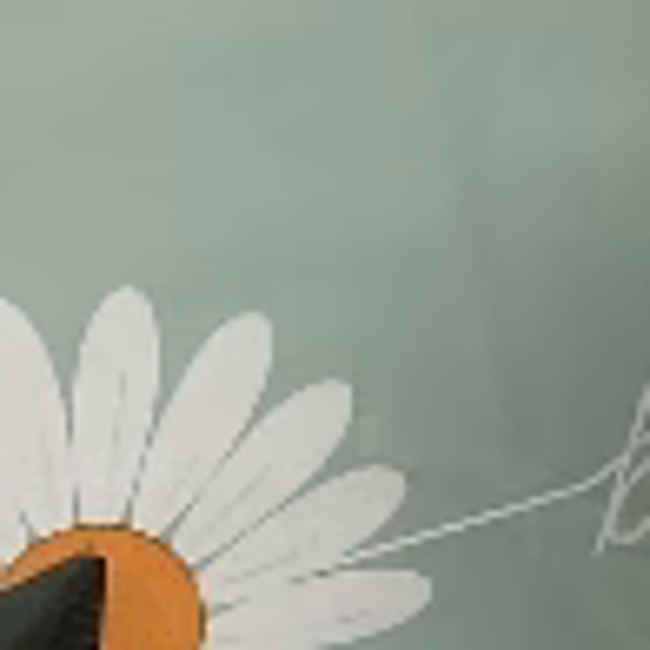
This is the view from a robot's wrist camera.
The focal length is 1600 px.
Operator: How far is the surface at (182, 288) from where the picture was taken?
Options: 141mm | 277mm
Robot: 277mm
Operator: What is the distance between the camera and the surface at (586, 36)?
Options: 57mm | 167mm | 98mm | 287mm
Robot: 287mm
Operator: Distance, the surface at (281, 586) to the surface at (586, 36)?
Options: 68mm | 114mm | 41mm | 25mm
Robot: 114mm
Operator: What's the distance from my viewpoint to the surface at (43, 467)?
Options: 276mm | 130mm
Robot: 276mm
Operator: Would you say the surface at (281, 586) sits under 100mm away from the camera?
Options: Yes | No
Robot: No
